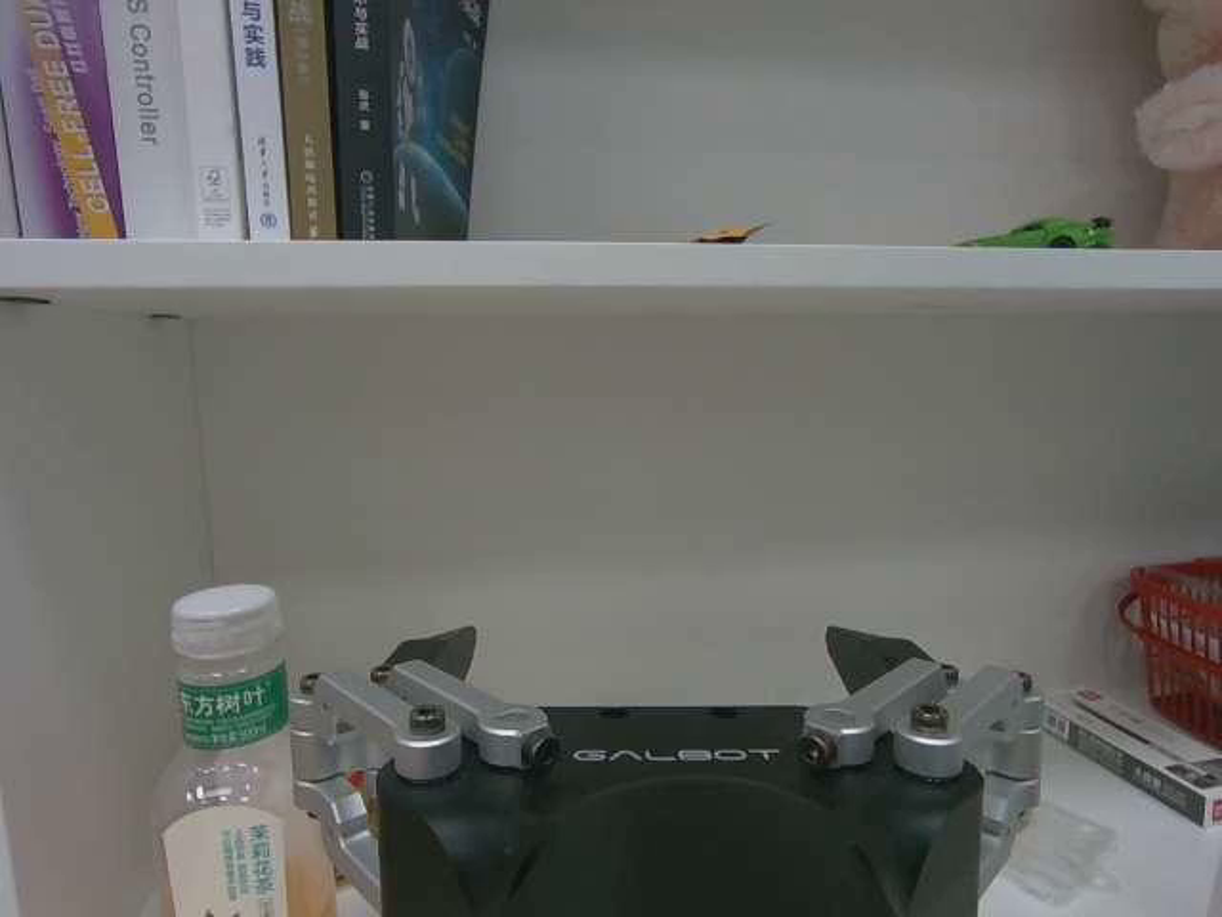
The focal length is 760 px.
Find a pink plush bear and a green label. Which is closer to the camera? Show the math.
Pink plush bear: pixel (1180, 119), depth ≈ 46.9 cm
Green label: pixel (235, 715), depth ≈ 29.6 cm
Depths: 29.6 < 46.9
Closer: green label
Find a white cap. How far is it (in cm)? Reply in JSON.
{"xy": [218, 621], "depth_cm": 29.1}
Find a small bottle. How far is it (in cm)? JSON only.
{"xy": [243, 854], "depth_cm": 29.1}
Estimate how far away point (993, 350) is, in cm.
59.6
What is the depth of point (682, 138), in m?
0.537
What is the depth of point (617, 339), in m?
0.551
